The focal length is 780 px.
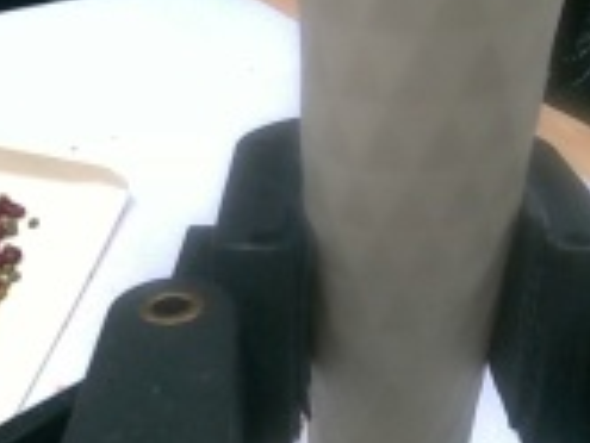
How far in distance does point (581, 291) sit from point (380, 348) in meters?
0.023

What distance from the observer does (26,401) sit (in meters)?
0.289

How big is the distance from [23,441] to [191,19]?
527 mm

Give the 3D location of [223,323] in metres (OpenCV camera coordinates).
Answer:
(-0.006, 0.009, 0.072)

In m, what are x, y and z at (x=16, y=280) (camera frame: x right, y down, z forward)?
(-0.118, 0.025, 0.337)

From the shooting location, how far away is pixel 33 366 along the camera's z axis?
0.991 feet

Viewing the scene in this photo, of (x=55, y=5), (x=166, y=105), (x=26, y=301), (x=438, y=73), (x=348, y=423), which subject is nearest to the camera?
(x=438, y=73)

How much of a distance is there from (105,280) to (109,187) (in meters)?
0.068

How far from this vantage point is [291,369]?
3.27 inches

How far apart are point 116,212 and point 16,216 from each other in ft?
0.150

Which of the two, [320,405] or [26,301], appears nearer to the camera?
[320,405]

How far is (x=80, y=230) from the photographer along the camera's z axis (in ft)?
1.205

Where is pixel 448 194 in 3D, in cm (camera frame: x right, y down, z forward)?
(1.5, -0.3, 7.6)

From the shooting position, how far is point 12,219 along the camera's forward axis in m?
0.366

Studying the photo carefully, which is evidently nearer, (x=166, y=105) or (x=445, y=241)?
(x=445, y=241)

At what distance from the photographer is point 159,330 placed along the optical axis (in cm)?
7.1

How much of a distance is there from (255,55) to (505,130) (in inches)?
18.70

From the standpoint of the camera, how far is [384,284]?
3.26 inches

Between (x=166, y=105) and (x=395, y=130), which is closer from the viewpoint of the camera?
(x=395, y=130)

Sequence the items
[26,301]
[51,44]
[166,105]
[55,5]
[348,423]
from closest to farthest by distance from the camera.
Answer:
[348,423] → [26,301] → [166,105] → [51,44] → [55,5]

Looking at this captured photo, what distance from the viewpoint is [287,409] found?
85 millimetres

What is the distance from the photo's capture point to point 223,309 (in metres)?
0.074
